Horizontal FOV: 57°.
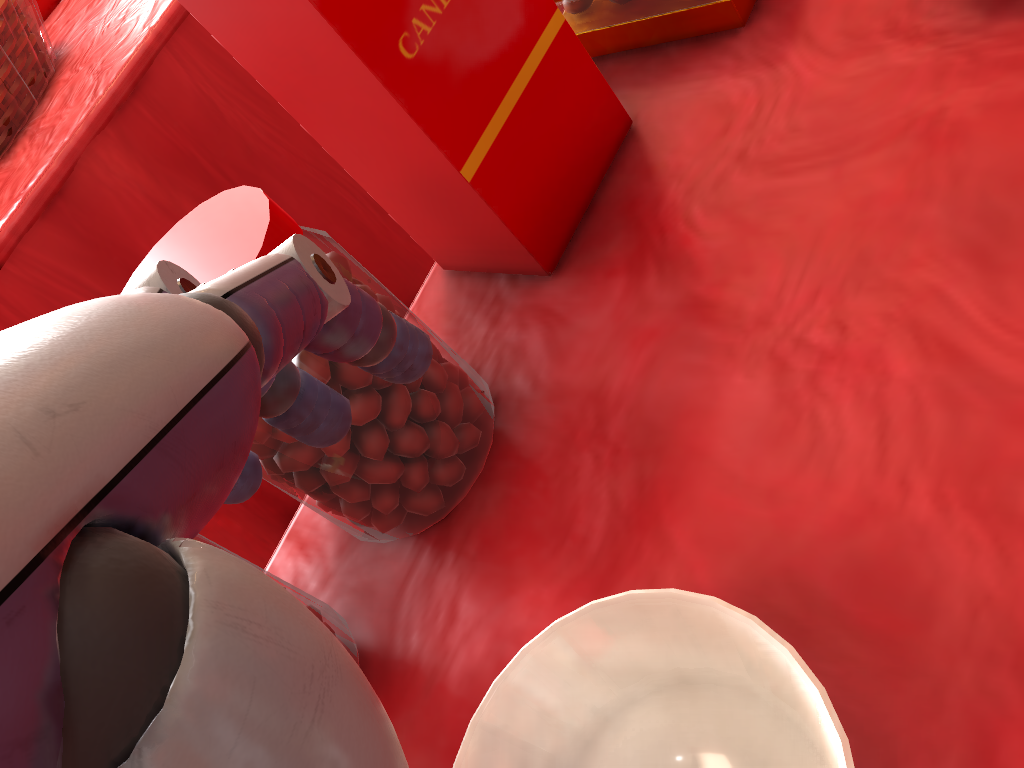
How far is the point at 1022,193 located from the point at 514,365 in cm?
21.7

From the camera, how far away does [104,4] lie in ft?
4.83

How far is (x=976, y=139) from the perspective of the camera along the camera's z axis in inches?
14.17

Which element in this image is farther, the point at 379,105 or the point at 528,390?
the point at 528,390

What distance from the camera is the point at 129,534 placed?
0.09 metres

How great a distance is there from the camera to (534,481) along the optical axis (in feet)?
1.29

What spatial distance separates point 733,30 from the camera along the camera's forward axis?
484 millimetres

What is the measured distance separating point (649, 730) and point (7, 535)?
0.25 metres

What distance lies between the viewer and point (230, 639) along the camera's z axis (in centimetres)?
7.9

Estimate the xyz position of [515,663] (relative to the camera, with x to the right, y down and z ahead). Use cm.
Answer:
(0.1, 8.3, 27.8)

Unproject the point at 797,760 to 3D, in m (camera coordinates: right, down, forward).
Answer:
(0.079, 0.105, 0.261)

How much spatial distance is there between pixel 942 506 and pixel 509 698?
14.6cm

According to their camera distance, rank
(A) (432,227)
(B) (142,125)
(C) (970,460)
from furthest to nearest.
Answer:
(B) (142,125)
(A) (432,227)
(C) (970,460)

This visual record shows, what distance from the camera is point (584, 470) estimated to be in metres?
0.38

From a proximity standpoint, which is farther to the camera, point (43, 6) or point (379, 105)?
point (43, 6)

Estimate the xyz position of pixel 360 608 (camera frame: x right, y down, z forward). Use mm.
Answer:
(-66, 98, 411)

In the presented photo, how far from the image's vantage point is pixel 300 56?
386 millimetres

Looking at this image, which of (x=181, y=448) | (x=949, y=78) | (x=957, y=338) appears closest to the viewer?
(x=181, y=448)

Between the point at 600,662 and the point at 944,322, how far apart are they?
16.7 centimetres

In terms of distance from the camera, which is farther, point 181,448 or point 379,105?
point 379,105

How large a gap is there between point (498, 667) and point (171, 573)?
0.29 m

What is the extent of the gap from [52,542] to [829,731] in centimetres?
19.7

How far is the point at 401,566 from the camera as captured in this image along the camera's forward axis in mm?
411
